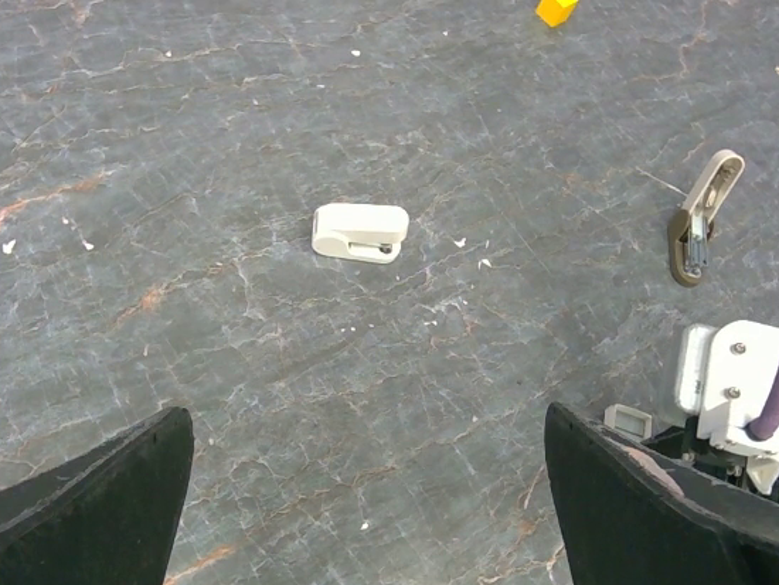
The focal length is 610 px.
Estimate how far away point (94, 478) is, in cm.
9.7
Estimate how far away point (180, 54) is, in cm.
48.7
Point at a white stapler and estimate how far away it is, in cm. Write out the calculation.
Location: (357, 230)
Edge pixels: (314, 230), (405, 235)
Apparent span = sqrt((405 - 314)^2 + (235 - 230)^2) = 91 px
Actual span: about 6.4 cm
Depth = focal length * actual span / apparent span = 610 * 6.4 / 91 = 42.9 cm
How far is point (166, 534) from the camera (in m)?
0.130
